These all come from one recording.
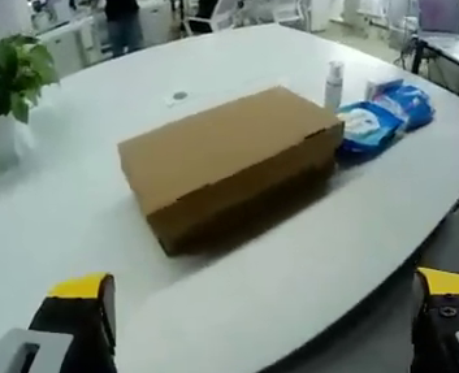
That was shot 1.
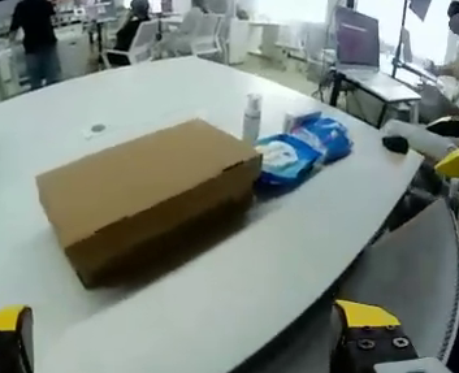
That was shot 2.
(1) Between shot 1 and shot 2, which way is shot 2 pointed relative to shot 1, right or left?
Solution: right
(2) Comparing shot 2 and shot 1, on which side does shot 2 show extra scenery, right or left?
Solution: right
